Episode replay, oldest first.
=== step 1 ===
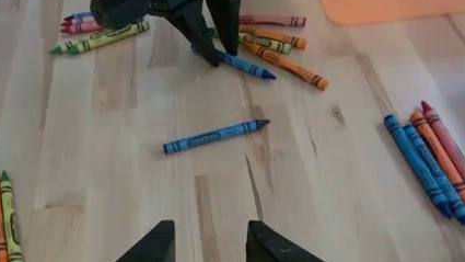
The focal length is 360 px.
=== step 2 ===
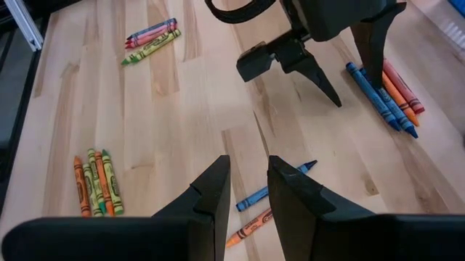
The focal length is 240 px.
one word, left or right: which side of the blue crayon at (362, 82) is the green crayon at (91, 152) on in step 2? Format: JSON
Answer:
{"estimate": "left"}
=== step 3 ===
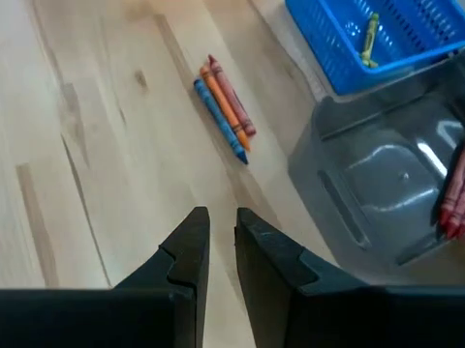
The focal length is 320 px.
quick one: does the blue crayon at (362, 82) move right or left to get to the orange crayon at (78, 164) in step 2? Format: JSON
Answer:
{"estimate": "left"}
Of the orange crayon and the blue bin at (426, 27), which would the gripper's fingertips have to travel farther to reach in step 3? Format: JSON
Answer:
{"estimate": "blue bin"}
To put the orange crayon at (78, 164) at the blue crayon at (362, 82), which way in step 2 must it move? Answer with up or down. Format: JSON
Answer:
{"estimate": "up"}
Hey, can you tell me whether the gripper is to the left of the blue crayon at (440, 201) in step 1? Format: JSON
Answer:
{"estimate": true}
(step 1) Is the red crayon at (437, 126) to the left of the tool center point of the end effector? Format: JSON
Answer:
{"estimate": false}
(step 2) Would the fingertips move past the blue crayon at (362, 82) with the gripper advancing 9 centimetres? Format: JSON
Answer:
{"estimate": false}
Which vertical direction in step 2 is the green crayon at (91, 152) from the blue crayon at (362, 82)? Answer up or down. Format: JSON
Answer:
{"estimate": "down"}
